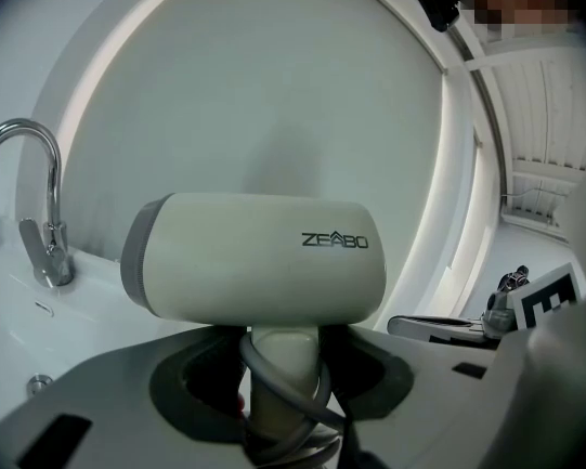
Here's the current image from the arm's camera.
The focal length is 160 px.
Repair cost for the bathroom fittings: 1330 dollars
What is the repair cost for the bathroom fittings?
The repair cost for the bathroom fittings is 1330 dollars.
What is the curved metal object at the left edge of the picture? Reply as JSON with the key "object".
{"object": "faucet"}
What's the straight distance from the spot at pixel (x=289, y=346) over to the hair dryer near (x=257, y=259)? Tell me briefly.
That's roughly 4.4 cm.
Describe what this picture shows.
A gripper holds an off-white hair dryer with a cord wrapped around its handle, in front of a lit mirror and beside a white sink with a chrome faucet.
